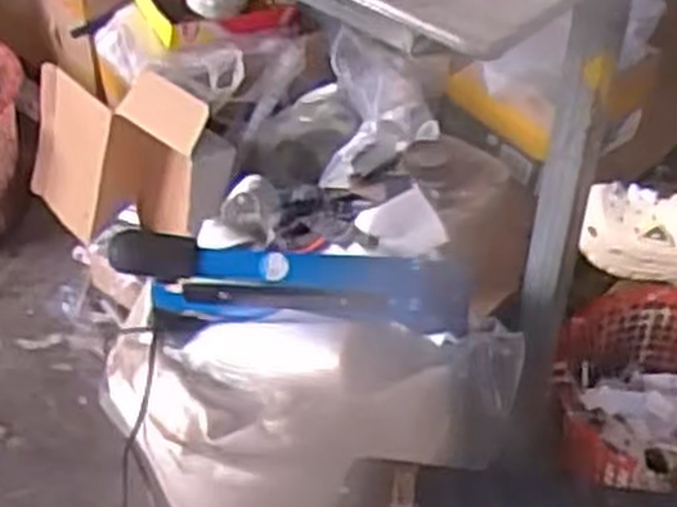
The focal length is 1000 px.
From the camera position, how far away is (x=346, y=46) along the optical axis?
4.466ft

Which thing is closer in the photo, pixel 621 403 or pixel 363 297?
pixel 363 297

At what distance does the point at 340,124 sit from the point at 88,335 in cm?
45.7

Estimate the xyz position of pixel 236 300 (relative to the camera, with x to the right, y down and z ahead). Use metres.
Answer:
(-0.093, 0.043, 0.940)

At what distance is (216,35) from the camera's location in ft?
4.544

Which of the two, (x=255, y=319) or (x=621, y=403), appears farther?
(x=621, y=403)

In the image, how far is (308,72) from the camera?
141.8 centimetres

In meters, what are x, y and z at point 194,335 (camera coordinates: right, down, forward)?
(-0.132, 0.075, 0.954)

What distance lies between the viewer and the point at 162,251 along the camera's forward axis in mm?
875

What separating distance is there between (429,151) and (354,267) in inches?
15.81

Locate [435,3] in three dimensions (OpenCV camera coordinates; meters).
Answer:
(0.058, -0.151, 0.593)

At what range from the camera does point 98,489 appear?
127.1cm

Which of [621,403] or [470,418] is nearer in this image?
[470,418]

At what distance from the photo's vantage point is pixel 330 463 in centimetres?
82.9

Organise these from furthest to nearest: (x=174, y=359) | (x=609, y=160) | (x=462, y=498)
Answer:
(x=609, y=160)
(x=174, y=359)
(x=462, y=498)

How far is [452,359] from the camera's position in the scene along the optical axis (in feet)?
2.912

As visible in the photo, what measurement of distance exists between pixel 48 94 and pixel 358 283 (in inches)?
27.39

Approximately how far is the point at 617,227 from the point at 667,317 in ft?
0.432

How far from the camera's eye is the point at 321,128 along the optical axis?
1378mm

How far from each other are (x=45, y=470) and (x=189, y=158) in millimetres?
426

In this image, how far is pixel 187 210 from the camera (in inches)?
50.82

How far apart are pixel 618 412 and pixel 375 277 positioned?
1.324 ft

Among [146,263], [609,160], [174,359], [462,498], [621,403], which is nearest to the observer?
[462,498]
